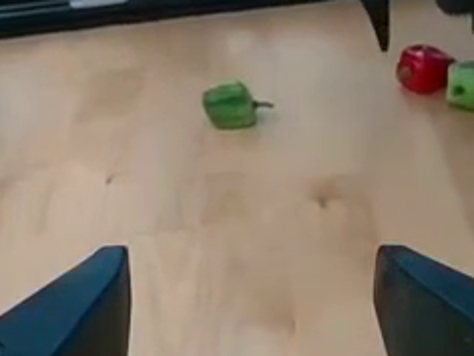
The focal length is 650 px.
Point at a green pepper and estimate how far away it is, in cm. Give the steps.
Location: (233, 107)
Opposite edges: (215, 87), (252, 124)
Size in pixels = √((252 - 215)² + (124 - 87)²) = 52 px
Physical size ≈ 3.3 cm
Distance = focal length × physical size / size in pixels = 650 × 3.3 / 52 = 41.2 cm
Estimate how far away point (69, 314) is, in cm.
7.9
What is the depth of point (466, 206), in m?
0.35
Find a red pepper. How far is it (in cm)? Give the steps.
Location: (424, 63)
Opposite edges: (398, 62), (446, 75)
Size in pixels = √((446 - 398)² + (75 - 62)²) = 50 px
Physical size ≈ 3.2 cm
Distance = focal length × physical size / size in pixels = 650 × 3.2 / 50 = 41.6 cm
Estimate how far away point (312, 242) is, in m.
0.35
